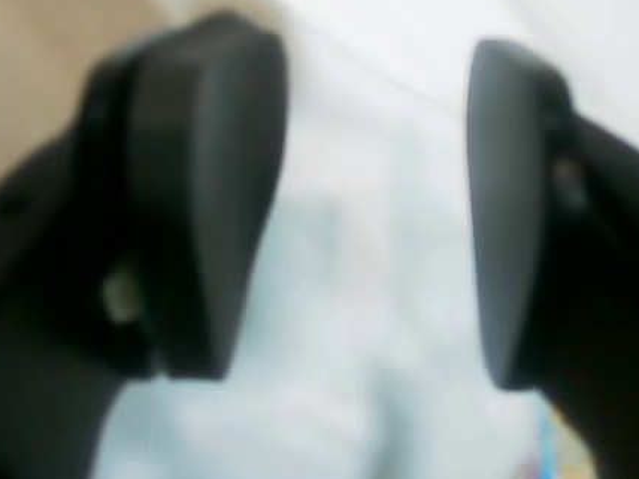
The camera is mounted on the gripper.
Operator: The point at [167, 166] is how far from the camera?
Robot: Somewhere near 8.6 cm.
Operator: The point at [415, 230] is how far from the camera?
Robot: Somewhere near 19.3 cm.
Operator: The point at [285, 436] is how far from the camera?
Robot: Somewhere near 20.7 cm.
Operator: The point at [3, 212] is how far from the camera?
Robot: Somewhere near 8.5 cm.
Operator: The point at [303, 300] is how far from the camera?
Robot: Somewhere near 20.0 cm.
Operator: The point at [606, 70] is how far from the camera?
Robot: Somewhere near 19.1 cm.
